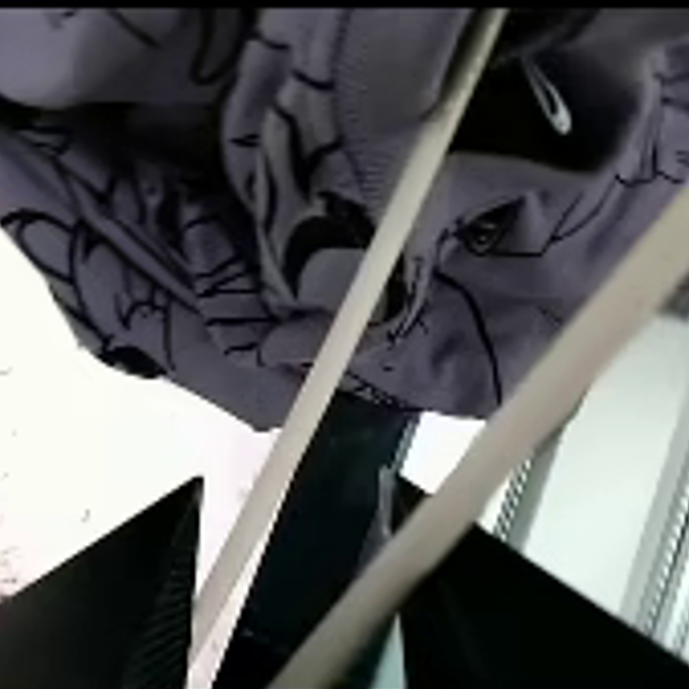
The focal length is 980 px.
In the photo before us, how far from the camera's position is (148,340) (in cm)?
33.0

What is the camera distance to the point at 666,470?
1.551 feet

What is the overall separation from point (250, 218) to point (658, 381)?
9.82 inches

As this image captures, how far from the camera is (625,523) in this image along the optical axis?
46.3 centimetres

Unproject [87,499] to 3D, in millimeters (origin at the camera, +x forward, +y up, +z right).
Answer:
(340, -55, -91)

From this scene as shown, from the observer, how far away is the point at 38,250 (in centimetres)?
31.5

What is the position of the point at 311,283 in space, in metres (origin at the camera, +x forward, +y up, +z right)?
(0.292, 0.018, -0.010)

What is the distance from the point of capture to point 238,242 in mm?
308

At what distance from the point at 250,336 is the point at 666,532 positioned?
24.4 centimetres

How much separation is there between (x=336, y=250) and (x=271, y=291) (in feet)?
0.127

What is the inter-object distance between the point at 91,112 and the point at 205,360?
93 mm

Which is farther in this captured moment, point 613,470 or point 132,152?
point 613,470

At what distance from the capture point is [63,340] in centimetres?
33.4

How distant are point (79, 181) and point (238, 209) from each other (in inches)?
2.25

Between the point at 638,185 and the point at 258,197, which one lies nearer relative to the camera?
the point at 258,197

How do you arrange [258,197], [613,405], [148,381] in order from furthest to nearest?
1. [613,405]
2. [148,381]
3. [258,197]

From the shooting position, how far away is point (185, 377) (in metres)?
0.344

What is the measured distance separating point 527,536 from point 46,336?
23.1 centimetres

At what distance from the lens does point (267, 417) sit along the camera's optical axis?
14.45 inches

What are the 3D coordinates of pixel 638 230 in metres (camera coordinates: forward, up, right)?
(0.374, 0.042, 0.109)

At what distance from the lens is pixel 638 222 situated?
1.230ft

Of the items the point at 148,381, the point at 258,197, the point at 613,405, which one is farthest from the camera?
the point at 613,405

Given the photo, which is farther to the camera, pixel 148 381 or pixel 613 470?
pixel 613 470
